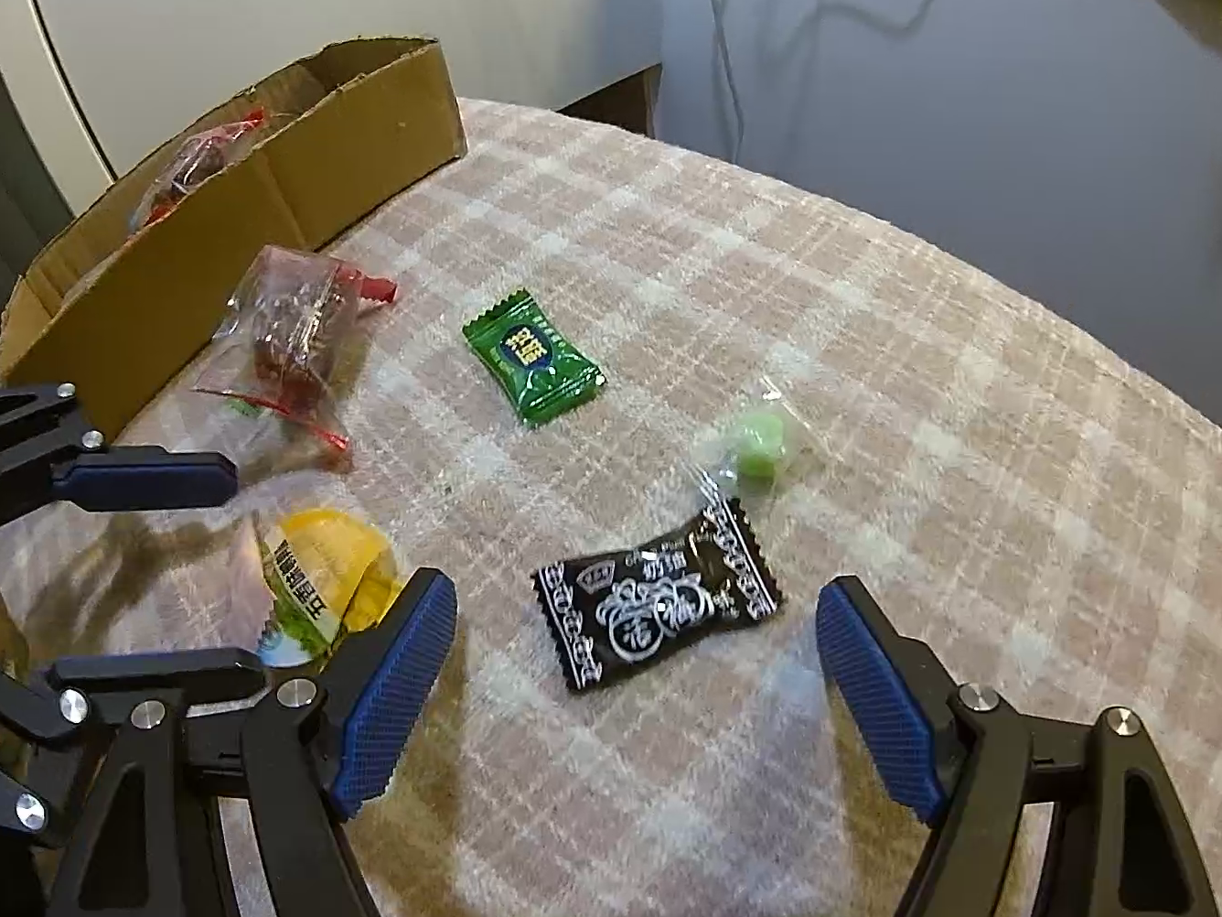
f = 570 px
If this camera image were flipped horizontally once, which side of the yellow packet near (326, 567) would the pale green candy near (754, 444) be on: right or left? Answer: left
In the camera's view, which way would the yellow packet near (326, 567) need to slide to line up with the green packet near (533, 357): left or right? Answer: right
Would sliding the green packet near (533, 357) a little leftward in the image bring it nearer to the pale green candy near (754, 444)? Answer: no
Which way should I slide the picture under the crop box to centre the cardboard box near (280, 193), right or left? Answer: right
